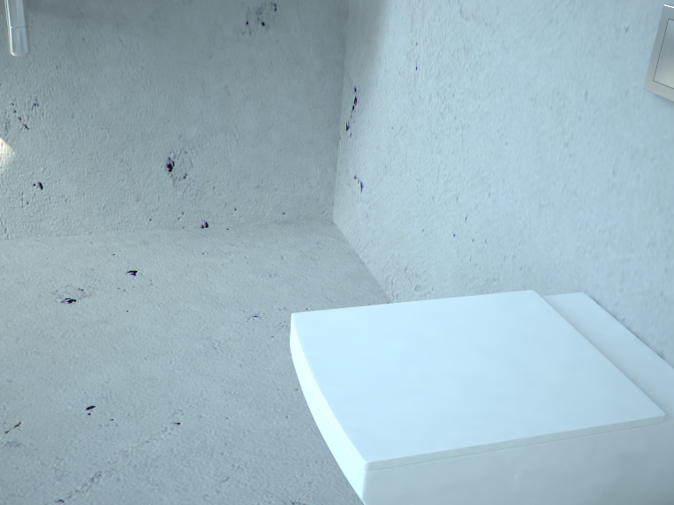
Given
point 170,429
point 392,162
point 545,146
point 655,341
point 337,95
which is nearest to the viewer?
point 655,341

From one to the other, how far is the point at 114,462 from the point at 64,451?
0.30 feet

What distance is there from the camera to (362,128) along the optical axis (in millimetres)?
1961

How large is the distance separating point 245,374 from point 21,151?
2.78 ft

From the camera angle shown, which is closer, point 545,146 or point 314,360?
point 314,360

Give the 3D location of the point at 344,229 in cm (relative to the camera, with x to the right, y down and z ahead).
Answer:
(2, -6, 216)

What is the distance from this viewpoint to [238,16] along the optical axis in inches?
75.7

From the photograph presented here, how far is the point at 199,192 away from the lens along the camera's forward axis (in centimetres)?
209

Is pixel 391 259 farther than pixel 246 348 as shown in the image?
Yes

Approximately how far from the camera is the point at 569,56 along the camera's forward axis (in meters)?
1.12

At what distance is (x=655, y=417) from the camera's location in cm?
85

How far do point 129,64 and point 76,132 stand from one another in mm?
215

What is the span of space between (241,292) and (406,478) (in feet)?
3.64

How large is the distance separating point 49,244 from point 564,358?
1462 mm

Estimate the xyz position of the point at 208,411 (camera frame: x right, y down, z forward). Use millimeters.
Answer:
(-234, 291, 1432)

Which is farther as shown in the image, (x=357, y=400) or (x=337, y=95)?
(x=337, y=95)

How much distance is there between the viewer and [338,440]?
31.6 inches

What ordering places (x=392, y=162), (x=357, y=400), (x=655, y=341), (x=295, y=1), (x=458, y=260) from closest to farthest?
(x=357, y=400)
(x=655, y=341)
(x=458, y=260)
(x=392, y=162)
(x=295, y=1)

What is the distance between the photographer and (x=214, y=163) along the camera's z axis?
6.79 feet

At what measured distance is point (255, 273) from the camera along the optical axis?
6.33 feet

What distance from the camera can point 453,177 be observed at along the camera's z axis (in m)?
1.50

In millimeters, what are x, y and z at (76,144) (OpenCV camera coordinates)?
(-647, -269, 1939)

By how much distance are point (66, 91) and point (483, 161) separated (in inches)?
41.8
